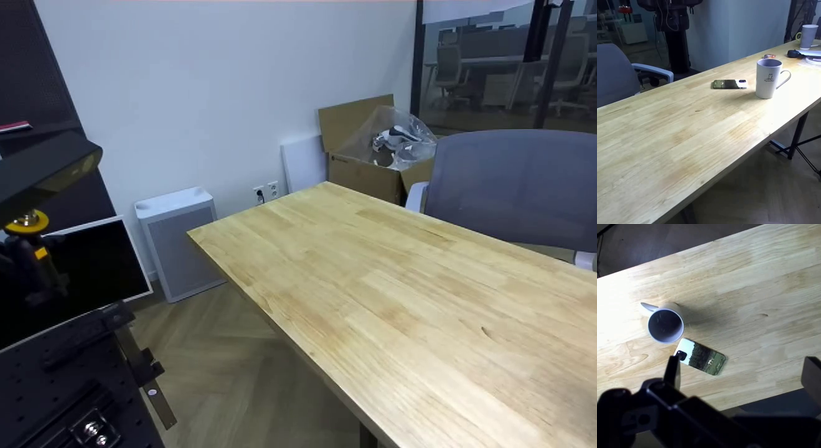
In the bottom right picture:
[request] What's the minimum gripper opening that fits around the phone @ column 701, row 357?
A. 7.6 centimeters B. 10.8 centimeters
[reply] A.
[request] How far off is the phone @ column 701, row 357 from whoever took this picture?
A. 68.6 centimeters B. 39.0 centimeters C. 22.2 centimeters D. 120.6 centimeters
[reply] A.
[request] Whats the length of the phone @ column 701, row 357
A. 8.1 centimeters B. 15.0 centimeters C. 4.4 centimeters D. 2.3 centimeters
[reply] B.
